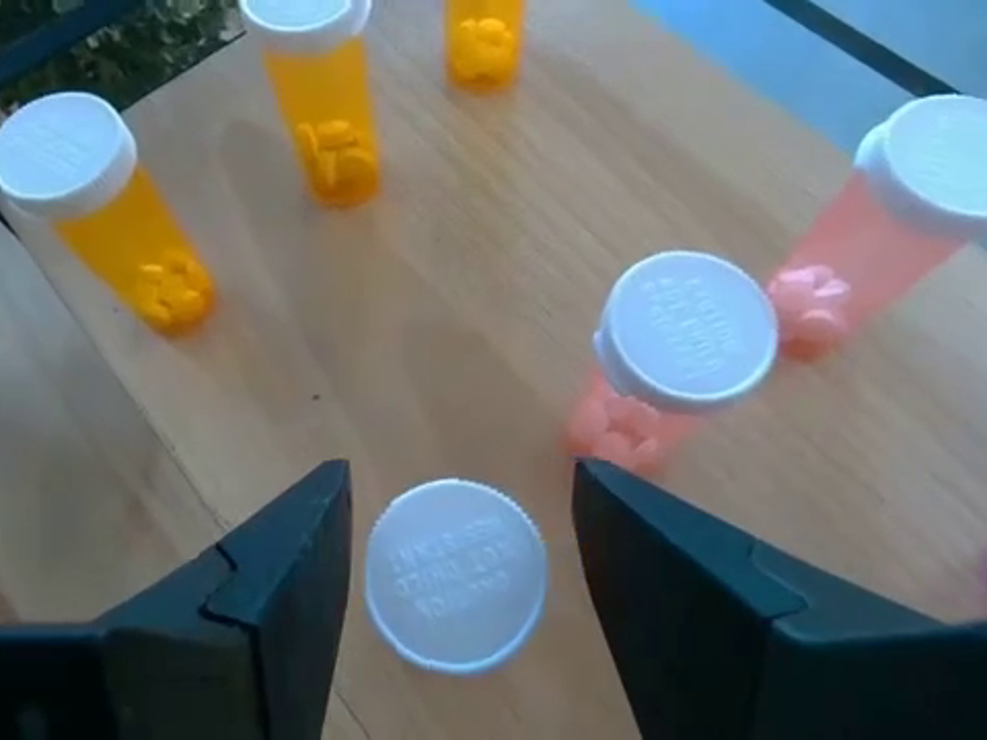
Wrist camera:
If the white-capped light pink medicine bottle at (953, 163) and the white cap at (459, 556) were packed in a box in reverse order from how the photo shows them, which side would the white-capped light pink medicine bottle at (953, 163) be on, right or left?
(a) left (b) right
-> a
Hooking the white-capped light pink medicine bottle at (953, 163) and towing it rightward across the picture would take it which way, toward the centre or away from the centre?
(a) toward the centre (b) away from the centre
-> b
